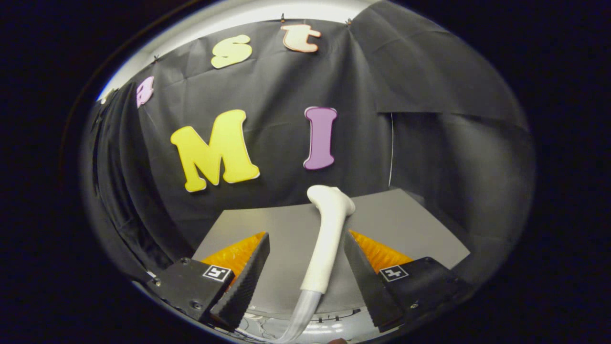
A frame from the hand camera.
How far does the camera sit from the grey desk @ (410, 224), in centimetres?
It's 24.6 cm away.
distance camera the spot at (210, 121)
Measure in centimetres.
Depth: 47.3 cm.
Which object lies further away from the lens, the spot at (200, 178) or the spot at (398, 226)?
The spot at (200, 178) is the more distant one.
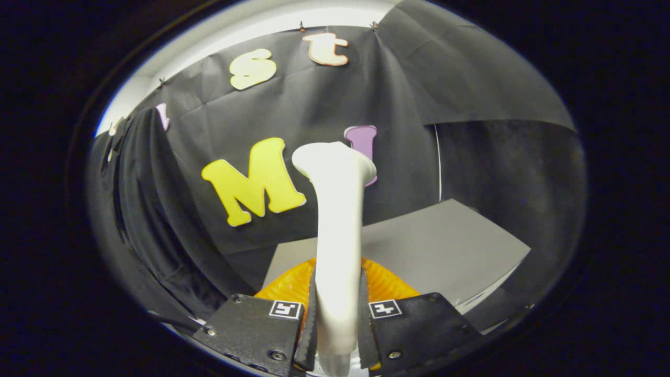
How far does the camera sit from the white garment steamer @ (337, 231), in centimetres?
It's 12.3 cm away.
distance camera the spot at (212, 216)
Measure in centimetres.
Depth: 59.4 cm.
Which object lies further away from the lens, the grey table @ (445, 245) or the spot at (278, 294)?
The grey table @ (445, 245) is the more distant one.
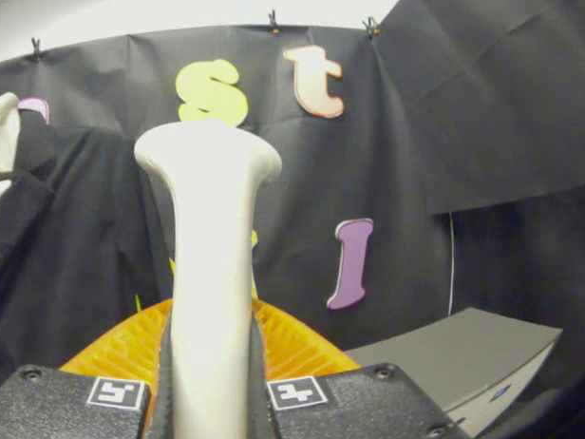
How far does the camera sit from the spot at (158, 238), in centimetres?
It's 34.5 cm away.
distance camera the white garment steamer @ (208, 278)
Measure in centimetres.
Depth: 11.5 cm.
Which object lies further away from the lens, the spot at (451, 144) or the black suit jacket @ (44, 250)?
The spot at (451, 144) is the more distant one.
